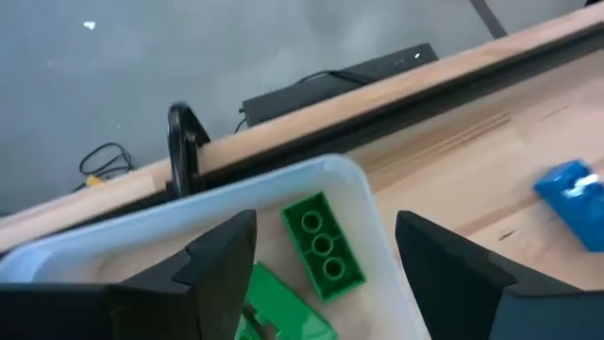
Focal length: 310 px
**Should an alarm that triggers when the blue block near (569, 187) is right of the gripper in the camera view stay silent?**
no

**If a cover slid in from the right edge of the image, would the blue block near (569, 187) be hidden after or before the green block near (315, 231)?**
before

